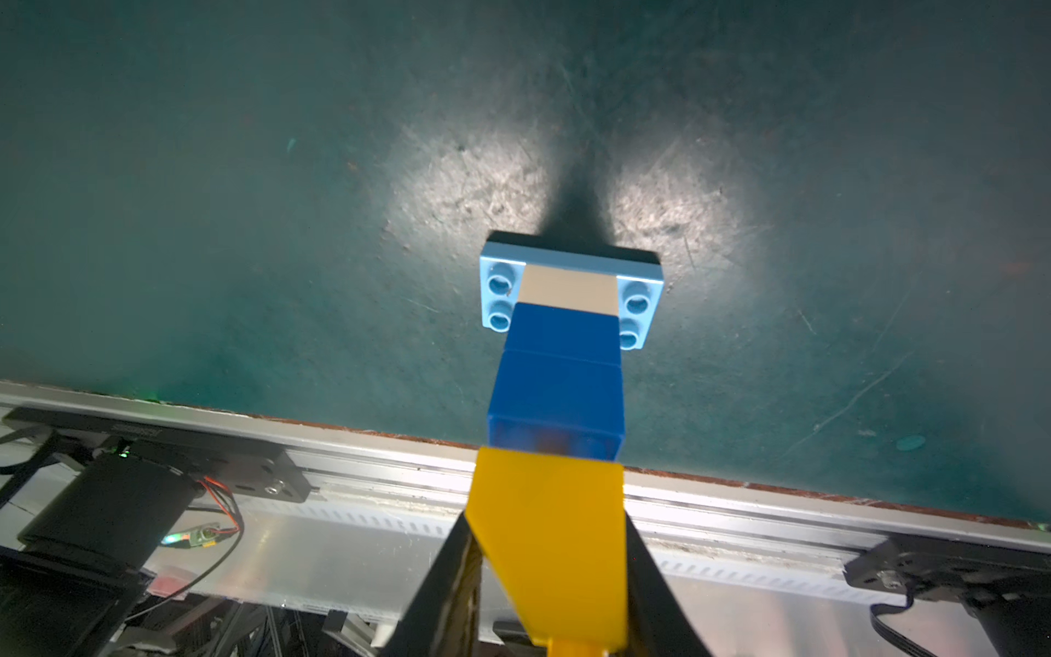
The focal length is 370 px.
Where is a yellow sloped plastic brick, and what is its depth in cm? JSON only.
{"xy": [545, 505], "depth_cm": 7.3}
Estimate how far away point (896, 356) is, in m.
0.14
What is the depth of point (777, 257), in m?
0.12
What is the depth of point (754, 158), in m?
0.11
